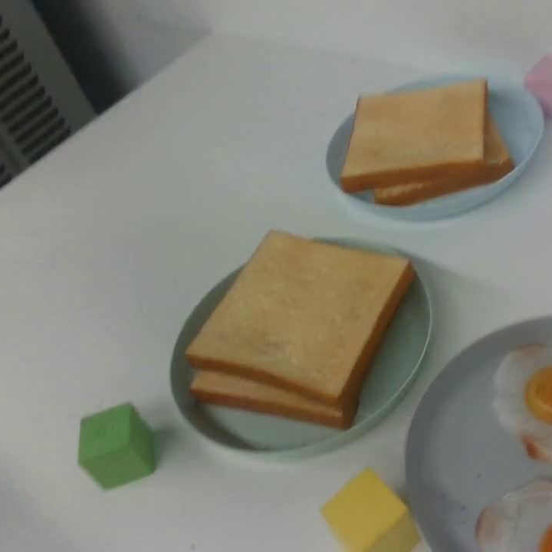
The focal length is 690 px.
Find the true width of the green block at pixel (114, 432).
47 millimeters
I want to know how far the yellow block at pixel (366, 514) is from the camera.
356 millimeters
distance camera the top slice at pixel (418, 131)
572 millimeters
